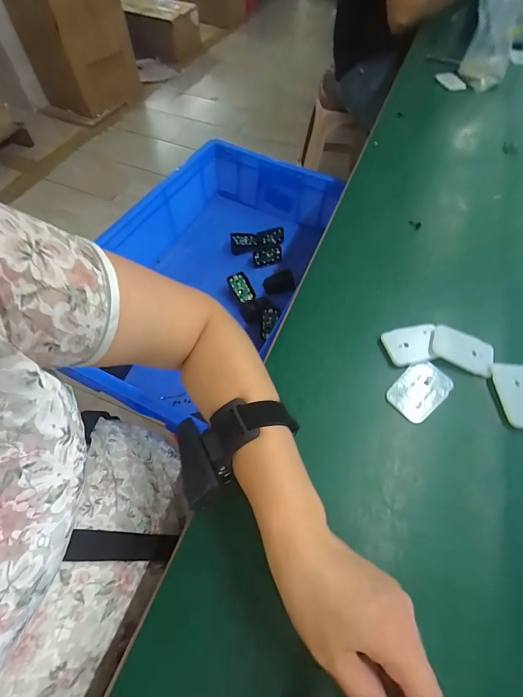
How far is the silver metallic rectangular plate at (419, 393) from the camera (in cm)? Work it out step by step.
Edge pixels: (438, 369), (399, 412)
True size ≈ 6.1 cm
Size in pixels = √((438 − 399)² + (412 − 369)²) = 58 px
Focal length ≈ 320 px
Depth = focal length × true size / size in pixels = 320 × 6.1 / 58 = 33.7 cm
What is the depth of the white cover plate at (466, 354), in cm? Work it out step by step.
Edge pixels: (432, 339), (493, 363)
True size ≈ 7.3 cm
Size in pixels = √((493 − 432)² + (363 − 339)²) = 66 px
Depth = focal length × true size / size in pixels = 320 × 7.3 / 66 = 35.4 cm
